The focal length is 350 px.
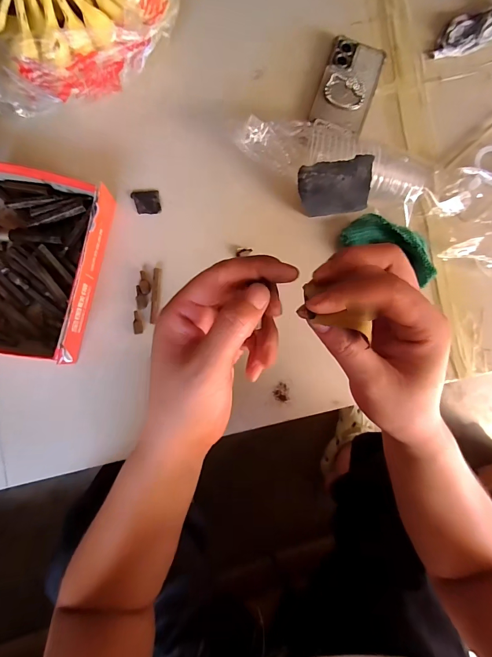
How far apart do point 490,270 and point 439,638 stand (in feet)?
1.42

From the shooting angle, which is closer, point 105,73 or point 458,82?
point 105,73

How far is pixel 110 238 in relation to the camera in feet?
1.43

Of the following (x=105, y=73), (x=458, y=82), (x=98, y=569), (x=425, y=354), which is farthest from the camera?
(x=458, y=82)

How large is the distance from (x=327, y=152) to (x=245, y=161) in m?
0.11

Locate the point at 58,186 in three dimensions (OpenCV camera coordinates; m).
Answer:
(-0.227, -0.171, 0.420)

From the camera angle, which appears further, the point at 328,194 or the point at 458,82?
the point at 458,82

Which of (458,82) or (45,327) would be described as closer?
(45,327)

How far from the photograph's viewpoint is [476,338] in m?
0.46

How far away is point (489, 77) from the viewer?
503mm

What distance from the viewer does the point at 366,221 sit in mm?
451

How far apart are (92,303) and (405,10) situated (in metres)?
0.60

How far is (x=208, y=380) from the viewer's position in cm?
19.1

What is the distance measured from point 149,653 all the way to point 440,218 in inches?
22.26

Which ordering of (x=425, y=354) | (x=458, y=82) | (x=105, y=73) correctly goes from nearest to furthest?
(x=425, y=354), (x=105, y=73), (x=458, y=82)

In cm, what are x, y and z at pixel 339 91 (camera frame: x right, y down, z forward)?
(12.5, -31.6, 46.4)

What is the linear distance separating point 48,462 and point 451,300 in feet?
1.81

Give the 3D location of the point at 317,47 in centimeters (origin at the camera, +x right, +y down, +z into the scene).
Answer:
(9.9, -38.8, 48.0)

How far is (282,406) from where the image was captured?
1.432ft

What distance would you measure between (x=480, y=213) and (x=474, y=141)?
10.1cm

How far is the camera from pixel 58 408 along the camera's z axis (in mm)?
434

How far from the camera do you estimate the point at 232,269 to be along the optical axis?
0.21 metres

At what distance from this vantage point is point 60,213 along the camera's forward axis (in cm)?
41.1
